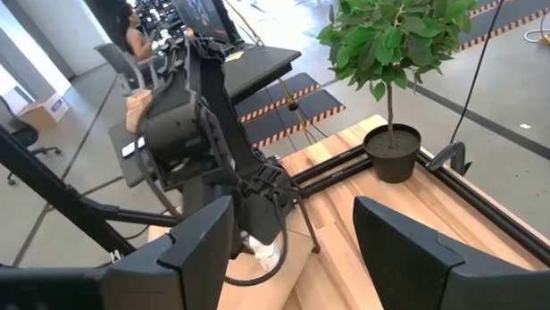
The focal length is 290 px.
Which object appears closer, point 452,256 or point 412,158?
point 452,256

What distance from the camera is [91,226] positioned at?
0.588 meters

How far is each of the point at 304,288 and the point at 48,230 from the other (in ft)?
9.347

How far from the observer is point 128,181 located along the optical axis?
941mm

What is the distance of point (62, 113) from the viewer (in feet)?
16.040

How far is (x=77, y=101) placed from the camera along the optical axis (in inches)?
199.41

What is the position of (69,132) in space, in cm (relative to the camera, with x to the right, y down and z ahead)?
(-307.1, -33.4, 423.5)

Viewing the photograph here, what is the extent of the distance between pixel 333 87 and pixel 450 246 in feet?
9.812

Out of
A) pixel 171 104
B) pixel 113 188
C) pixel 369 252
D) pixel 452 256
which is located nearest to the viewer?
pixel 452 256

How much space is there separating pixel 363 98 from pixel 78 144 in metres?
3.634

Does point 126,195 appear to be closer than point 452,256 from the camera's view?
No

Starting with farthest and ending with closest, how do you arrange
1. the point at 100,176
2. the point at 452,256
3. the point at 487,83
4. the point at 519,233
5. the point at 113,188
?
the point at 100,176 → the point at 113,188 → the point at 487,83 → the point at 519,233 → the point at 452,256

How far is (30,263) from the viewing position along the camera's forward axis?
2.214 meters

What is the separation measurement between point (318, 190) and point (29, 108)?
5.384 meters

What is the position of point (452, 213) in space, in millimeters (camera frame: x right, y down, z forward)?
(354, 116, 580)

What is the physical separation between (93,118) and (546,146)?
516.0 cm

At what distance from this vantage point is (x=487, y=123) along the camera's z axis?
1939mm

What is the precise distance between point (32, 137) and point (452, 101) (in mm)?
4666

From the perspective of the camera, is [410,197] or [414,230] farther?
[410,197]

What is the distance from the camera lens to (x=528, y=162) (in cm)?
162.5

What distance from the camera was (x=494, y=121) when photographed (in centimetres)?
194.0

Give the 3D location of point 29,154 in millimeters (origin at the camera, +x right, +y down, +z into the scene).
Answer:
(-425, -2, 489)

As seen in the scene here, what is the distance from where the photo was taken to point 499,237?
518 mm
